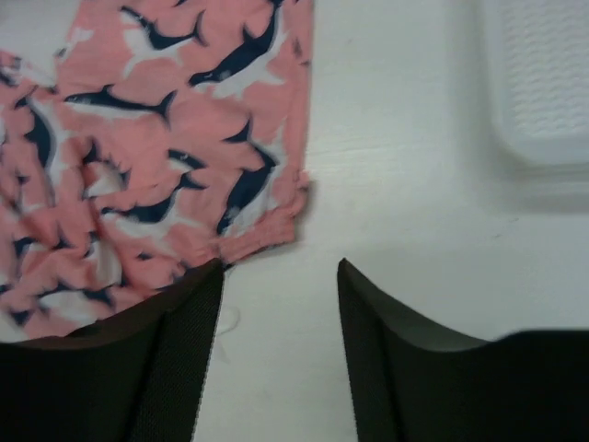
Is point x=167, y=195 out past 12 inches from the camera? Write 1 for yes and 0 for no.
1

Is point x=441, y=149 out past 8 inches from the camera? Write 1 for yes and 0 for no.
1

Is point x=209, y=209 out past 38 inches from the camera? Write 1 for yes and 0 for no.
0

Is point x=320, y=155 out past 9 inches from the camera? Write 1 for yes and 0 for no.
1

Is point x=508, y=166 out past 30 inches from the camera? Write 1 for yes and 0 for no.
0

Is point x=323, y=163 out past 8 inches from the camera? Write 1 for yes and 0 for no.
1

